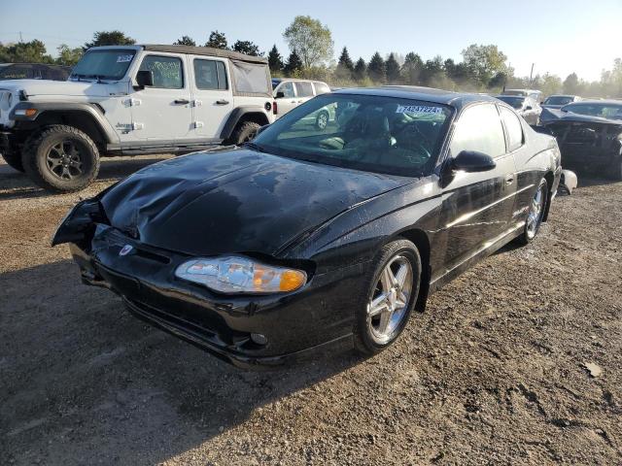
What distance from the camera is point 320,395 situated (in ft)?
8.38

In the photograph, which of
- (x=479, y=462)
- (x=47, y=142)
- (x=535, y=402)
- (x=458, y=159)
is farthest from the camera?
(x=47, y=142)

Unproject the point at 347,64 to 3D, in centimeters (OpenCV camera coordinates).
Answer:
(537, -2486, 6988)

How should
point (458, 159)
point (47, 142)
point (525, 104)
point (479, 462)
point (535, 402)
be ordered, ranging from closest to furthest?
point (479, 462)
point (535, 402)
point (458, 159)
point (47, 142)
point (525, 104)

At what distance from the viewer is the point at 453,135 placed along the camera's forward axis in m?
3.35

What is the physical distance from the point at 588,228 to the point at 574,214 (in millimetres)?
758

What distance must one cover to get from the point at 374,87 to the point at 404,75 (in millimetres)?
71952

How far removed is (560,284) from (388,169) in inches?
87.5

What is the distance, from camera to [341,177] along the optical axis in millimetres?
2920

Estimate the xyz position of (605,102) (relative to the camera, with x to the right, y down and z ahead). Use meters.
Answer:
(7.00, -3.10, 11.25)

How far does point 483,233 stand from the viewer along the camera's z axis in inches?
147

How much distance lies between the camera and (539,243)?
5.36 m

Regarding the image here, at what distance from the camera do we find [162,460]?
206cm

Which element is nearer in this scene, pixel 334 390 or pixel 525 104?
pixel 334 390

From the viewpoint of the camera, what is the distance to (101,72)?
23.3ft

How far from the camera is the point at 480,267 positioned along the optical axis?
4.52 m

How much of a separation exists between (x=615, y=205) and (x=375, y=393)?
661 centimetres

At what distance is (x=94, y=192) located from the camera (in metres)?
6.57

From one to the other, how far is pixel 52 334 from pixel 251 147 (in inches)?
75.3

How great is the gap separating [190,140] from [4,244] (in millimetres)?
3681

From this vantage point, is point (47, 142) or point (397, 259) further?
point (47, 142)

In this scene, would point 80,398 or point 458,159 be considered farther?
point 458,159

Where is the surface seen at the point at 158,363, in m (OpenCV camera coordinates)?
(-0.87, 0.75, 2.72)
